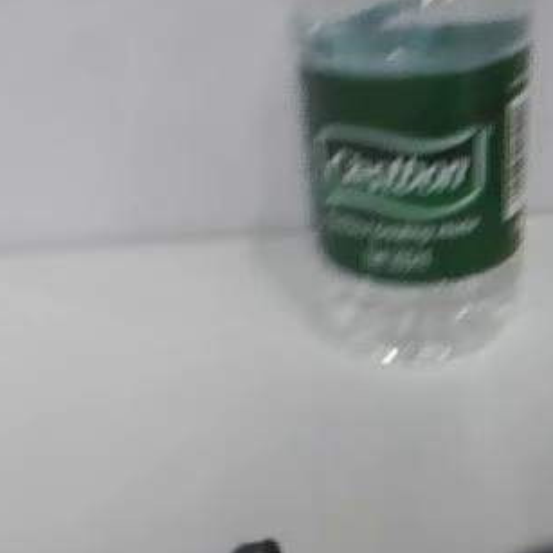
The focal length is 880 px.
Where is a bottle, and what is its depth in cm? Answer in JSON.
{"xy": [411, 51], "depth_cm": 20.2}
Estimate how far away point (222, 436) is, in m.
0.225
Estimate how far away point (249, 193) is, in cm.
31.5
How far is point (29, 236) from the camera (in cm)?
32.0
